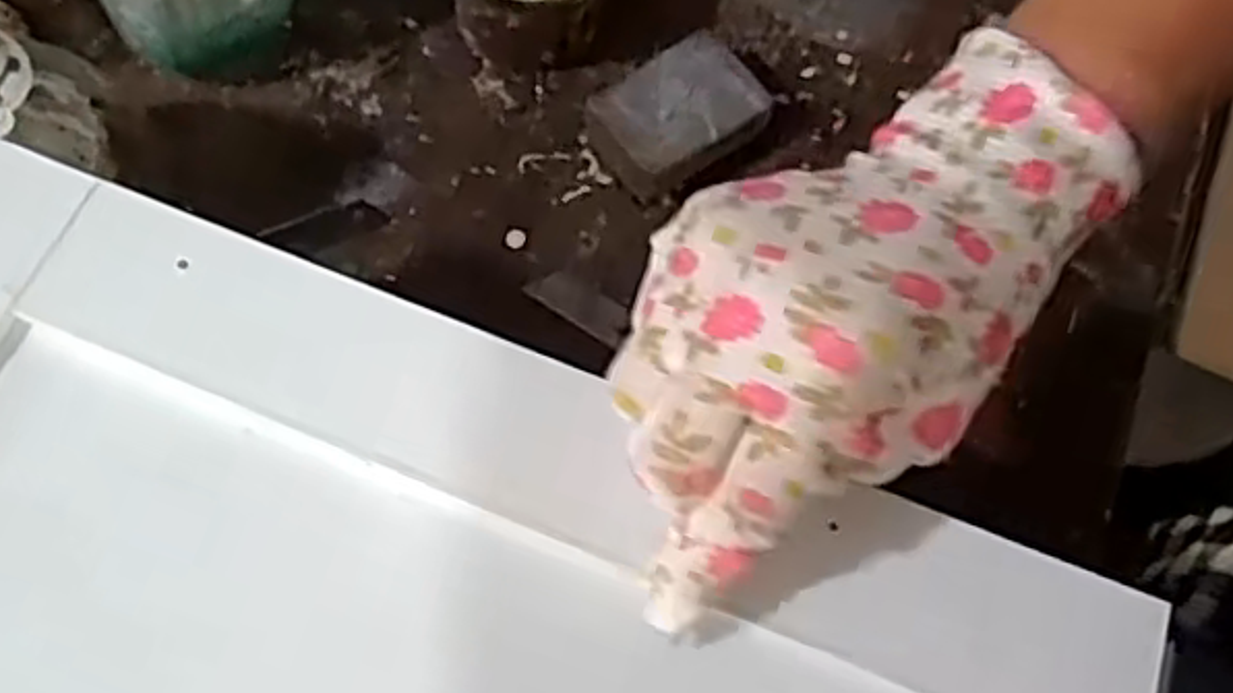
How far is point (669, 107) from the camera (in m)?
0.491
